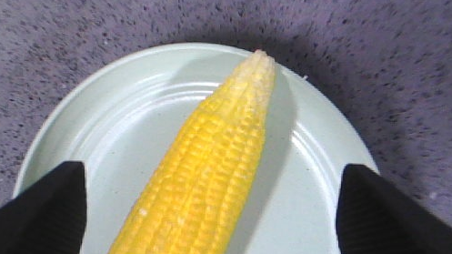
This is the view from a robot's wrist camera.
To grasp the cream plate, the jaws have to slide left.
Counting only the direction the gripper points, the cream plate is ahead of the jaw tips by 122mm.
